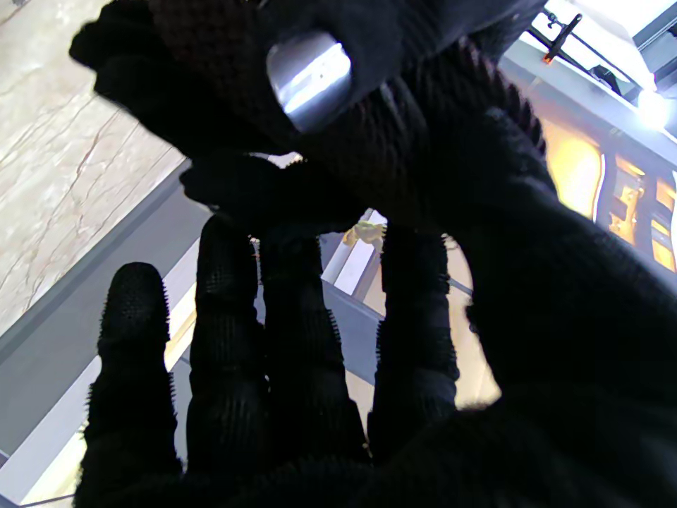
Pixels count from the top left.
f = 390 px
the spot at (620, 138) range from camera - 0.979 m
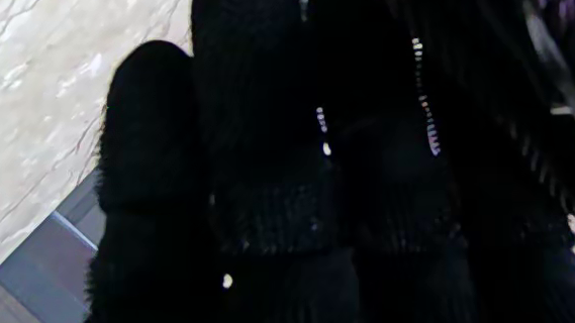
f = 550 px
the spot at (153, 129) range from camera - 0.107 m
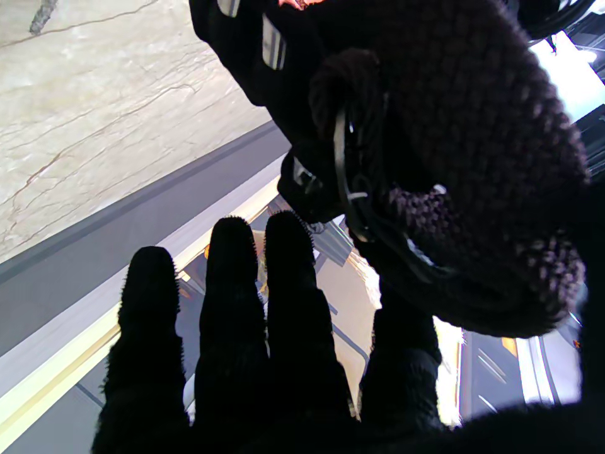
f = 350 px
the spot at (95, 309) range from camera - 0.392 m
